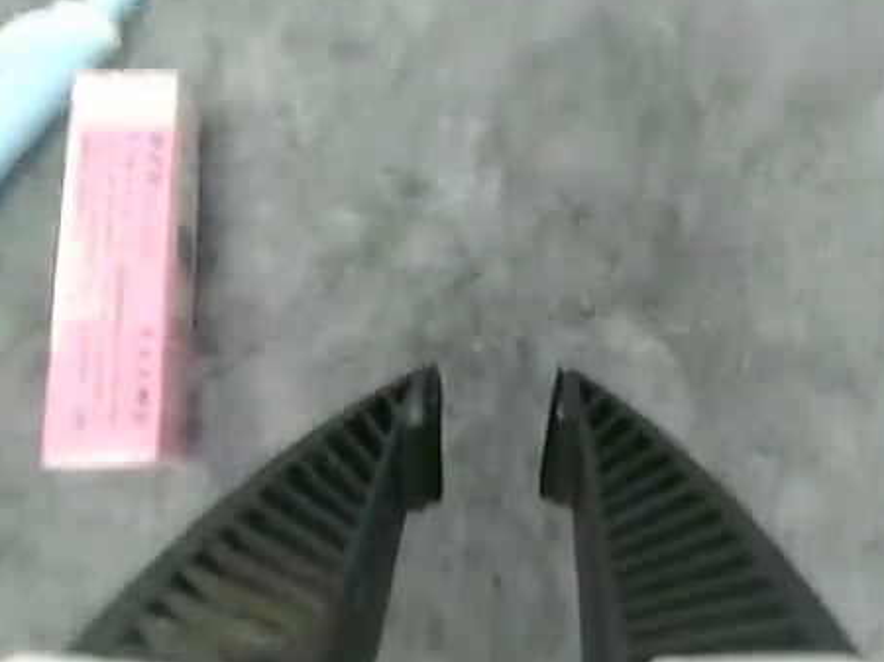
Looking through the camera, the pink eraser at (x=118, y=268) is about 129 millimeters away.
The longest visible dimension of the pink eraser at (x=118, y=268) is 60 millimeters.
